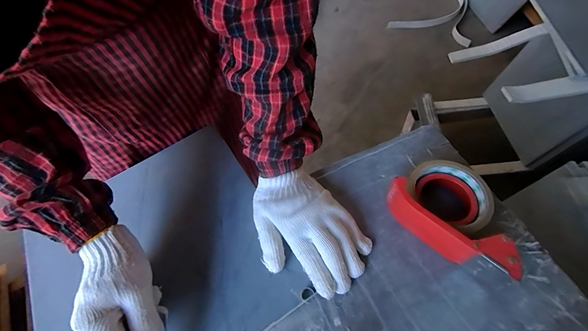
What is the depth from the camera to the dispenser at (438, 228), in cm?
33.0
